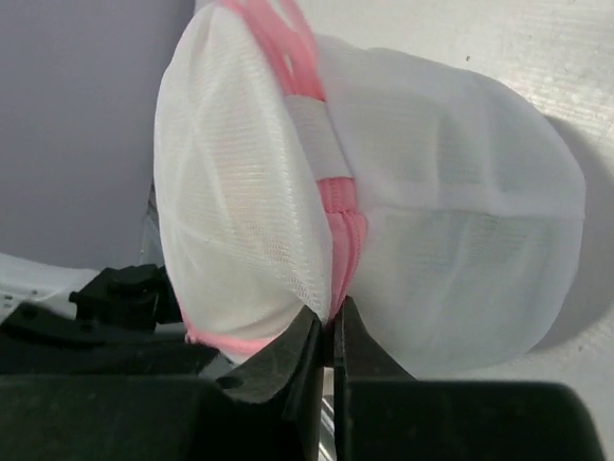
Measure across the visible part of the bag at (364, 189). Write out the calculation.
Actual size ≈ 19.7 cm
Opposite edges: (154, 171), (583, 208)
Apparent size = √((583 - 154)² + (208 - 171)²) = 431 px
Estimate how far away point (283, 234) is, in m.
0.118
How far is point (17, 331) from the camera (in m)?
0.235
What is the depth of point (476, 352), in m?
0.193
